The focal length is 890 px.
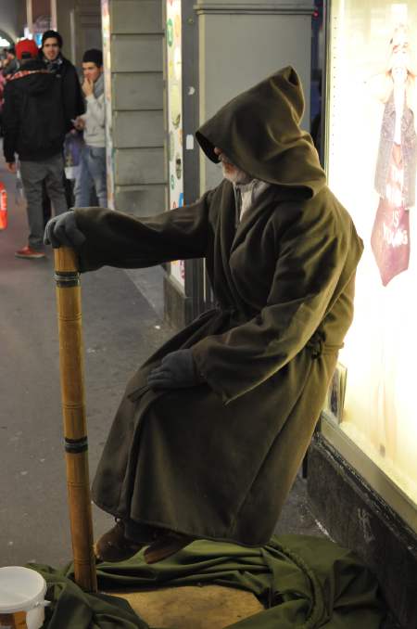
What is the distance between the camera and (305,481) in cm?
423

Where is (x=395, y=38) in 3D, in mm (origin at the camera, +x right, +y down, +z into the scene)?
(625, -922, 2982)

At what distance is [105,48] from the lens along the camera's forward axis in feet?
30.9

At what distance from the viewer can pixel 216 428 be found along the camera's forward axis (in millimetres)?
2662

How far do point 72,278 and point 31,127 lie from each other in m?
5.95

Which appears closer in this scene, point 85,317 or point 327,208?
point 327,208

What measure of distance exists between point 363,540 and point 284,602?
0.46 m

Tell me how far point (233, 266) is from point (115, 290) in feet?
16.7

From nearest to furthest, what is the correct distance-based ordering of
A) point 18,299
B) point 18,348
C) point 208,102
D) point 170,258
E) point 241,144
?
point 241,144 → point 170,258 → point 208,102 → point 18,348 → point 18,299

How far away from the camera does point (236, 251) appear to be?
2684 millimetres

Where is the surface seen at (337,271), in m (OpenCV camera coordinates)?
(0.37, -0.12, 2.55)

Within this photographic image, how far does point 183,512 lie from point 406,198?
49.9 inches

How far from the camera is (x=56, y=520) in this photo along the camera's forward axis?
3.90 meters

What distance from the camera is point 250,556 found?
3412 mm

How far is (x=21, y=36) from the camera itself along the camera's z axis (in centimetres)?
3047

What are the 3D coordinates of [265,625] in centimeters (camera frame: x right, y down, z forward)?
(19, 103, 296)

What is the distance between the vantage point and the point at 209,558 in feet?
11.1

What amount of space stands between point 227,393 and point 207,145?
0.80 meters

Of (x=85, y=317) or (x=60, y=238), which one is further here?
(x=85, y=317)

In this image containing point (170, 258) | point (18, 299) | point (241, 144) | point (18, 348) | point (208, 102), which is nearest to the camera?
point (241, 144)

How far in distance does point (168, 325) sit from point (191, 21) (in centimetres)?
227

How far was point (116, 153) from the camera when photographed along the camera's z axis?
30.5ft

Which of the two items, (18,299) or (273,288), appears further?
(18,299)
